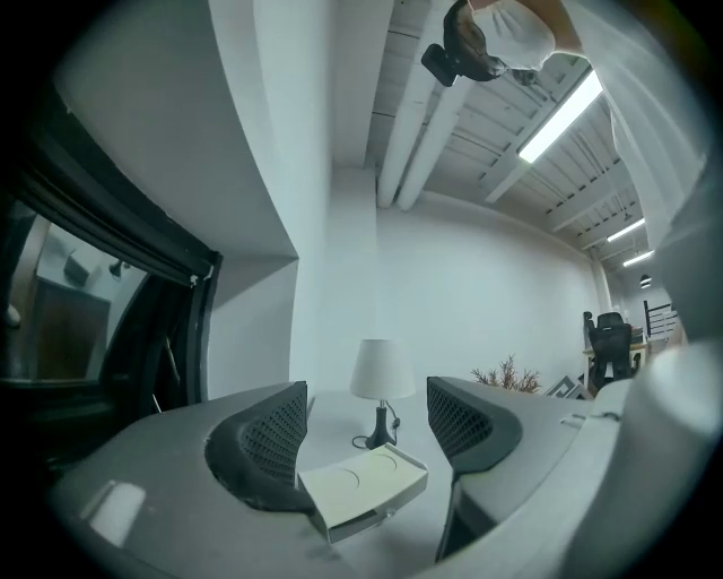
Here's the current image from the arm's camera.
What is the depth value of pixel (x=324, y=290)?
110.9 cm

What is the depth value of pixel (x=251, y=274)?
47.3 cm

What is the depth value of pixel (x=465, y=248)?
156.5 cm

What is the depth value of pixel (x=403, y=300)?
134.4 cm

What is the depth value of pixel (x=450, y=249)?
153.4 cm

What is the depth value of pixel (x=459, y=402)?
7.5 cm

